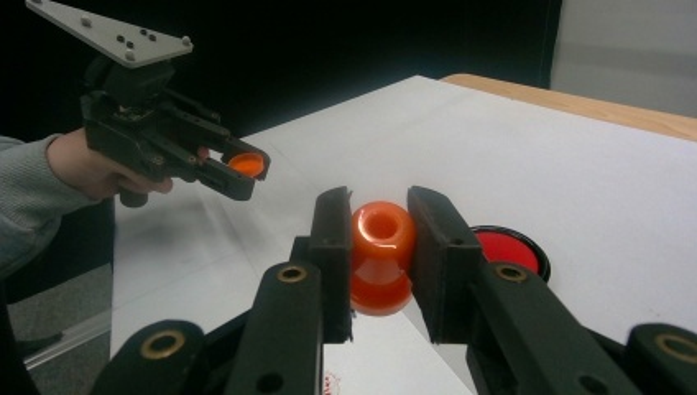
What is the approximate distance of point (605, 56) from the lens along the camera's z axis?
4.630ft

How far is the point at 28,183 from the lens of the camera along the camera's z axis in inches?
10.60

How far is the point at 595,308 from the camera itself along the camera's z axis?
0.207 meters

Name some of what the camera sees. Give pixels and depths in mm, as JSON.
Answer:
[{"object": "orange stamp", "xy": [380, 247], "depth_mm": 82}, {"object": "cap", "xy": [247, 163], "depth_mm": 286}]

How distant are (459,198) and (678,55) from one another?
4.845 ft

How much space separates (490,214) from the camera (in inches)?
11.43

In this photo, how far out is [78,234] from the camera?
1.296 m

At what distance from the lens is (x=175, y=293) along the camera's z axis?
278 mm

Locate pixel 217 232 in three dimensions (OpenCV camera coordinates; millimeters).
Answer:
(-122, 34, 336)

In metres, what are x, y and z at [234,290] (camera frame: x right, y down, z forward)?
(-0.086, 0.071, 0.270)

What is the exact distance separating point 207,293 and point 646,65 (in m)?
1.698

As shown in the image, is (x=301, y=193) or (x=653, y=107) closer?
(x=301, y=193)

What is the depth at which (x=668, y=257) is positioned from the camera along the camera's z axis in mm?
227

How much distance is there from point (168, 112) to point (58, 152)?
0.279 feet

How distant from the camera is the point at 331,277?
6.9cm

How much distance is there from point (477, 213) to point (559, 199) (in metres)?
0.067

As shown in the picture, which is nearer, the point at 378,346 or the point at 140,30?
the point at 378,346
